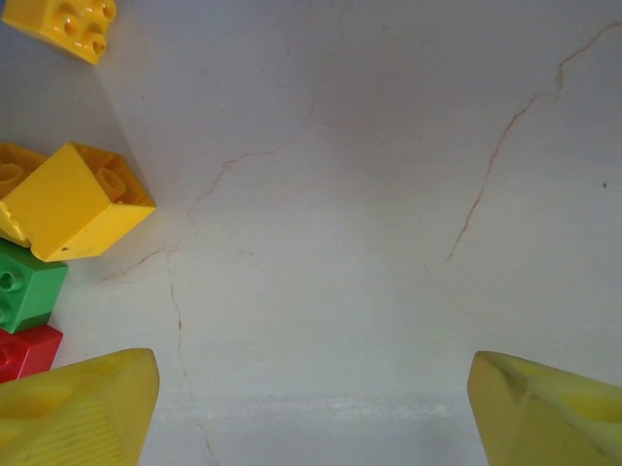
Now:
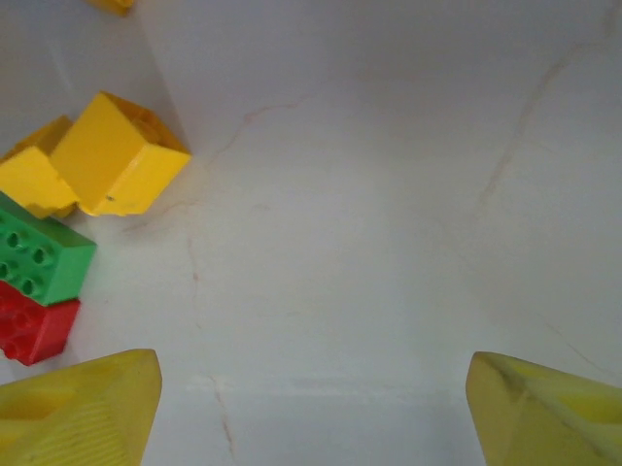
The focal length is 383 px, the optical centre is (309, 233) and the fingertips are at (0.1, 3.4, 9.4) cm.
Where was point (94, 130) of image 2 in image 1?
[59, 181]
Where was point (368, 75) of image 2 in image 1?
[346, 123]
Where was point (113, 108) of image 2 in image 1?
[80, 160]
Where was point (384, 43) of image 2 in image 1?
[360, 93]
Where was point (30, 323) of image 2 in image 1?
[9, 360]
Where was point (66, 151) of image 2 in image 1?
[22, 198]
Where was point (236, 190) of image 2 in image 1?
[216, 235]
